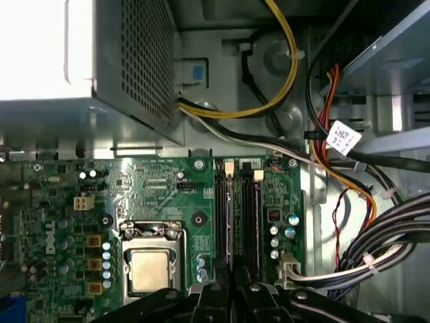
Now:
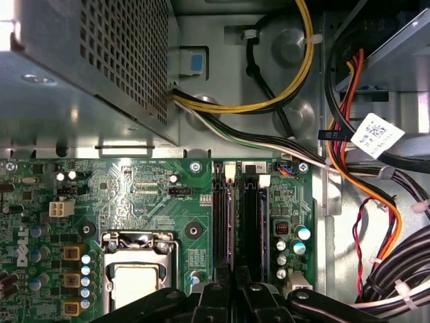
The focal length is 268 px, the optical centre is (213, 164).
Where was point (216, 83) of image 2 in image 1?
[215, 90]
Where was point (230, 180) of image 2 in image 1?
[229, 175]
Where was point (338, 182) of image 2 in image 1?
[323, 175]
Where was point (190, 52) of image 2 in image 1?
[192, 64]
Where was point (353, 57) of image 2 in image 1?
[331, 69]
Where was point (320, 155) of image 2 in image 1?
[307, 152]
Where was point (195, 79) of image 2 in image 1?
[197, 87]
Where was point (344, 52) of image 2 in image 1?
[324, 65]
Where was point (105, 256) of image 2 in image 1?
[123, 243]
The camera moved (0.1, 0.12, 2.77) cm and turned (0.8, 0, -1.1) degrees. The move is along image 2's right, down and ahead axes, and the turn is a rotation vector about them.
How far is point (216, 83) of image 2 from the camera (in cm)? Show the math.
Match in image 1: (215, 90)
Lens distortion: small
With the camera's turn undone = (215, 90) rotated by (-0.8, 0, 1.1) degrees = (216, 94)
Parallax in y = 94 − 83 = 11 px
Pixels from centre = 94 − 164 = -70 px
Depth = (focal length × move down − pixels from centre × move ahead) ÷ parallax = (268 × 0.12 − (-70) × 2.77) ÷ 11 = (32.16 − (-193.9)) ÷ 11 = 226.06 ÷ 11 = 20.6 cm
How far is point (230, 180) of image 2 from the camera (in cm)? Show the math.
Match in image 1: (229, 175)
Lens distortion: small
With the camera's turn undone = (229, 175) rotated by (-0.8, 0, 1.1) degrees = (229, 179)
Parallax in x = 229 − 230 = -1 px, too small to triangulate
Depth ≈ 16.7 cm
